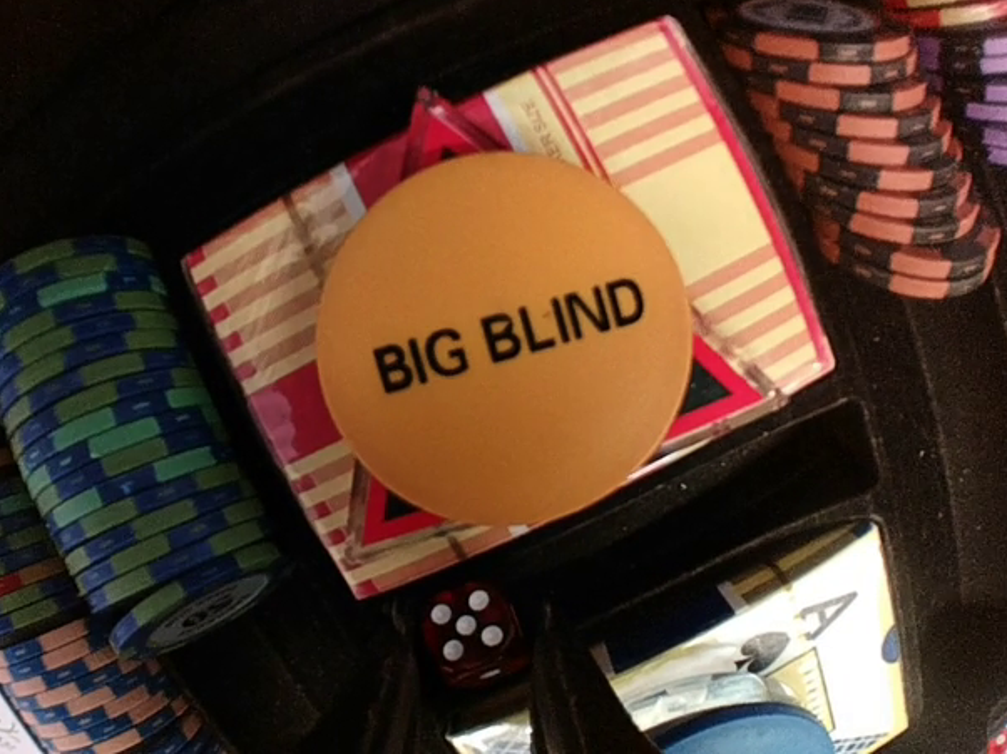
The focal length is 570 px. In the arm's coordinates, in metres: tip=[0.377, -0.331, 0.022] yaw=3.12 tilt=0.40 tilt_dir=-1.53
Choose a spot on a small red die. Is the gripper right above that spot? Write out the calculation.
Small red die: at (472, 636)
Spot straight below the gripper: (475, 632)
Offset right in the picture: about 0.000 m
Offset up in the picture: about 0.002 m
Picture right, in the arm's axes = (cos(yaw), sin(yaw)) = (cos(3.12), sin(3.12)) = (-1.000, 0.022)
Picture up, in the arm's axes = (-sin(yaw), cos(yaw)) = (-0.022, -1.000)
Move = offset right * picture right + offset up * picture up = 0.000 * (-1.000, 0.022) + 0.002 * (-0.022, -1.000) = (0.000, -0.002) m
Goal = tip + move = (0.377, -0.331) + (0.000, -0.002) = (0.377, -0.333) m
Length of the move = sqrt(0.000^2 + (-0.002)^2) = 0.002 m
Lined up (within 0.02 m)? 0.002 < 0.02, so yes
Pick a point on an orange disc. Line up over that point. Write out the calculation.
Orange disc: at (506, 331)
Spot straight below the gripper: (475, 632)
Offset right in the picture: about 0.004 m
Offset up in the picture: about 0.054 m
Picture right, in the arm's axes = (cos(yaw), sin(yaw)) = (cos(3.12), sin(3.12)) = (-1.000, 0.022)
Picture up, in the arm's axes = (-sin(yaw), cos(yaw)) = (-0.022, -1.000)
Move = offset right * picture right + offset up * picture up = 0.004 * (-1.000, 0.022) + 0.054 * (-0.022, -1.000) = (-0.005, -0.054) m
Goal = tip + move = (0.377, -0.331) + (-0.005, -0.054) = (0.372, -0.385) m
Length of the move = sqrt((-0.005)^2 + (-0.054)^2) = 0.054 m
Lined up to begin with (within 0.02 m)? 0.054 >= 0.02, so no
